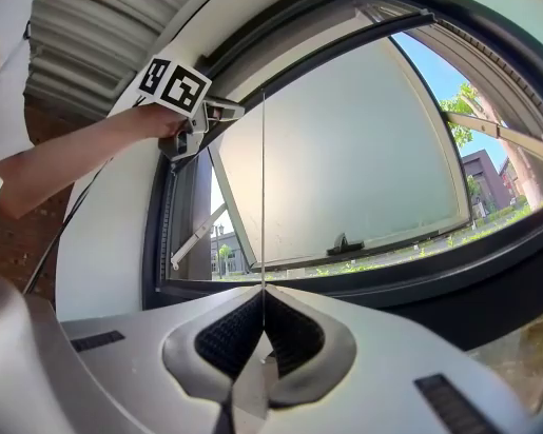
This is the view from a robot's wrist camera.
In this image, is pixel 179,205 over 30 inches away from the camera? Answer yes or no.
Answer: No.
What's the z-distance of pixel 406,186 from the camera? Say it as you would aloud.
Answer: Fifteen inches.
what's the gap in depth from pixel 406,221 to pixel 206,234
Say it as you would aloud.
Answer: Six inches.
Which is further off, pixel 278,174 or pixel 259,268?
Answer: Pixel 259,268.
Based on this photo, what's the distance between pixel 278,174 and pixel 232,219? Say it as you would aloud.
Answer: Eleven inches.
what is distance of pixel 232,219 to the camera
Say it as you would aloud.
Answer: Twenty-six inches.
